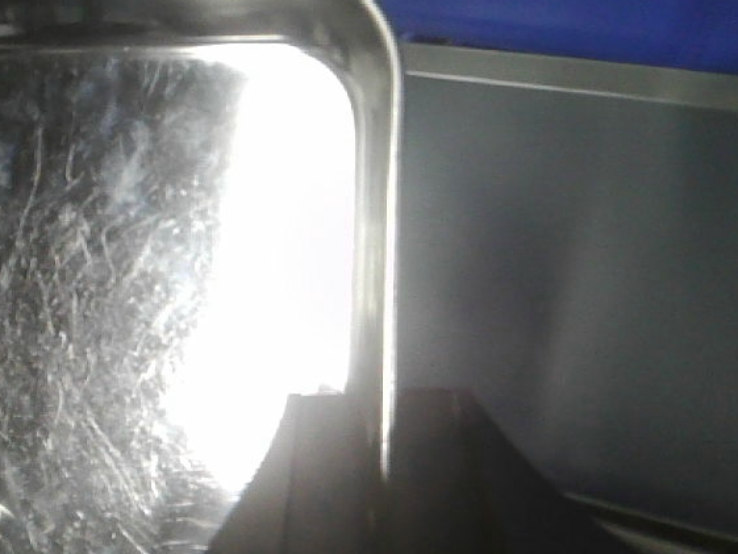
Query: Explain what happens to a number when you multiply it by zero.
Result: Any number multiplied by zero becomes zero.
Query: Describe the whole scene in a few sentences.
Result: A shiny, scratched metal tray with a rounded corner fills the left side, with a bright glare along its right part. To its right is a smooth, dull grey metal surface with a raised edge, and a strip of blue shows at the top. The dark gripper jaws reach in from the bottom, around the rim of the shiny tray.
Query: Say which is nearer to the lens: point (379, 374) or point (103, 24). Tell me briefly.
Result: Closer: point (379, 374)
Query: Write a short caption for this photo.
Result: Dark gripper at a shiny tray's rim
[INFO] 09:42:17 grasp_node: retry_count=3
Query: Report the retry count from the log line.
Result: 3
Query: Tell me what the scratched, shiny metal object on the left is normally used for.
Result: Holding or carrying items
